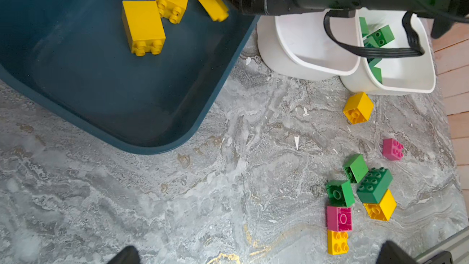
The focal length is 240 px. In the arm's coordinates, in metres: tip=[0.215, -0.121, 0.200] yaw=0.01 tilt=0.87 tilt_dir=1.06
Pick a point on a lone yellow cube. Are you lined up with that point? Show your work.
Lone yellow cube: at (357, 108)
Going straight down, the gripper lands at: (161, 215)
Gap right in the picture ≈ 0.294 m
Gap up in the picture ≈ 0.145 m
Picture right, in the arm's axes = (cos(yaw), sin(yaw)) = (cos(0.01), sin(0.01)) = (1.000, 0.010)
Picture up, in the arm's axes = (-sin(yaw), cos(yaw)) = (-0.010, 1.000)
Move = gap right × picture right + gap up × picture up = 0.294 × (1.000, 0.010) + 0.145 × (-0.010, 1.000) = (0.293, 0.148) m
Goal = tip + move = (0.215, -0.121) + (0.293, 0.148) = (0.508, 0.027) m
Distance to move = √(0.293² + 0.148²) = 0.328 m
Lined up (within 0.02 m)? 0.328 ≥ 0.02, so no
